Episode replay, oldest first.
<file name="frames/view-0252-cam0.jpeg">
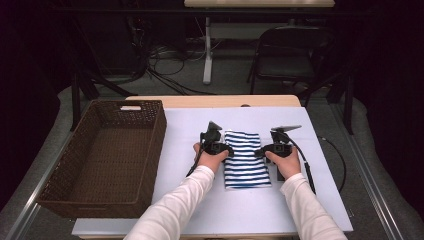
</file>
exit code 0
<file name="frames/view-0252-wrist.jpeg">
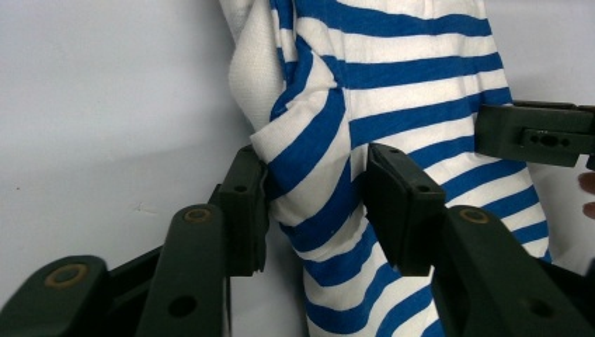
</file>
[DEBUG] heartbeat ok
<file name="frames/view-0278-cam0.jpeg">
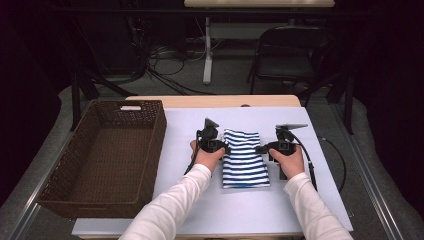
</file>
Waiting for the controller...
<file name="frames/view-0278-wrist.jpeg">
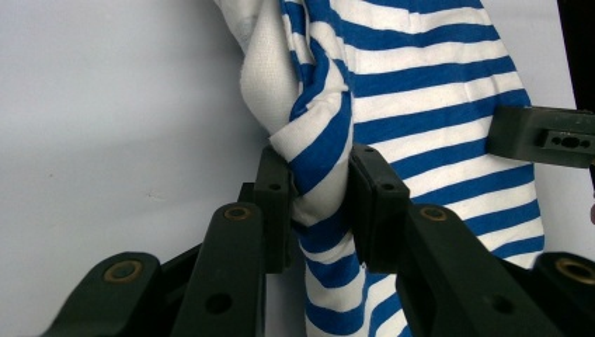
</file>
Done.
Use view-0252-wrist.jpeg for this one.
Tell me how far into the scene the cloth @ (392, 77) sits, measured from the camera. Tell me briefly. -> 116 mm from the camera.
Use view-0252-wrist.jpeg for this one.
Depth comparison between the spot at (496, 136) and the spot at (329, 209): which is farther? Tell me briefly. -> I think the spot at (496, 136).
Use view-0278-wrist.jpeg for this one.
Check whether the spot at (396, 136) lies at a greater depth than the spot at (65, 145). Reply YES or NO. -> YES
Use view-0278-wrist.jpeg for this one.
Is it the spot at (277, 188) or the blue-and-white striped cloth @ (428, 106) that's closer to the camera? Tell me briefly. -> It looks like the spot at (277, 188) is nearer.
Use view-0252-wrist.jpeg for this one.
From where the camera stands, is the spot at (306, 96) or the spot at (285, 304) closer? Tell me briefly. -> The spot at (306, 96) is the nearer one.
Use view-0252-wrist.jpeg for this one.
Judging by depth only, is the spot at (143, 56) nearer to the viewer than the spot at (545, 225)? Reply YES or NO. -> YES
